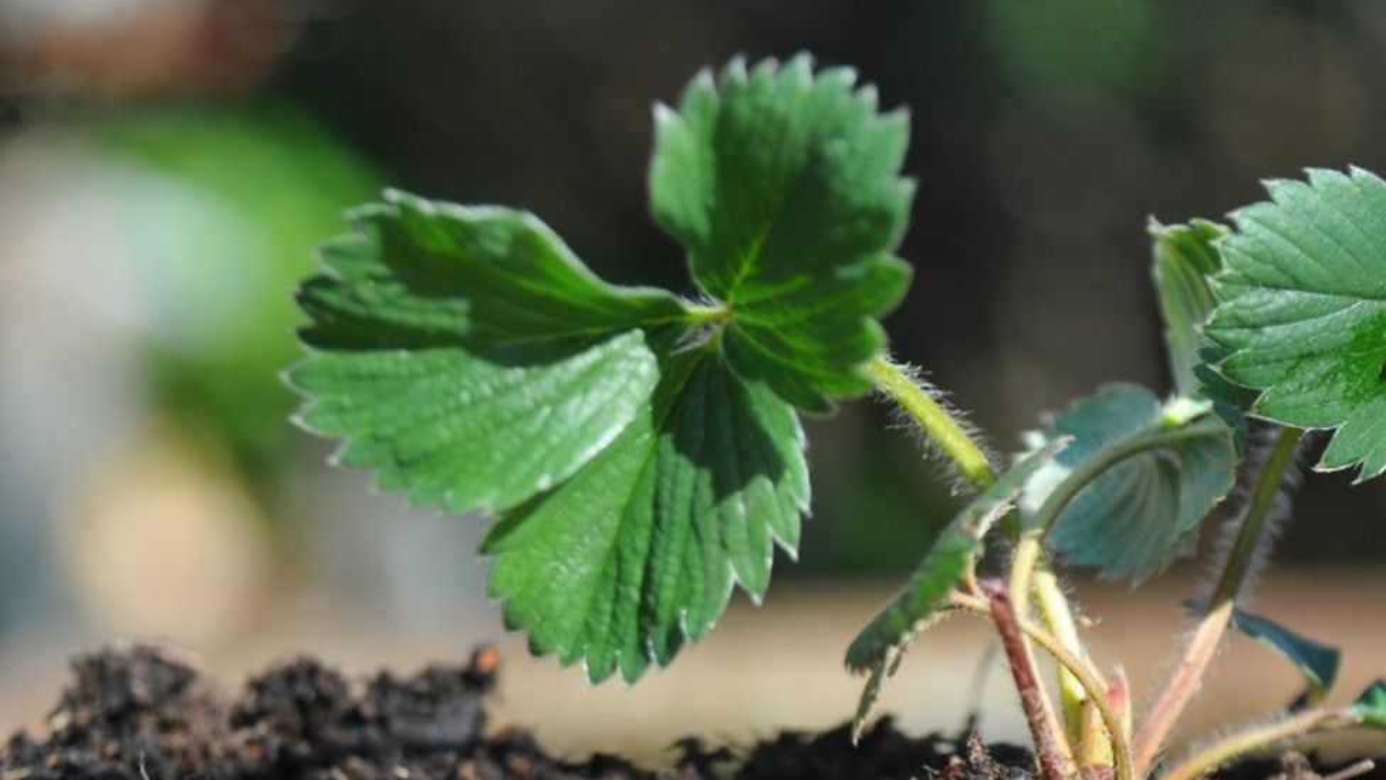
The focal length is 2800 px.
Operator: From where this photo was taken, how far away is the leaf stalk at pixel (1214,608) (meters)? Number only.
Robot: 0.327
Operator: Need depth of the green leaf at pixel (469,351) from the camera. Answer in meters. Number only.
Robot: 0.297
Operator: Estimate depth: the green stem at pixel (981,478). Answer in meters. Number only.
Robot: 0.311
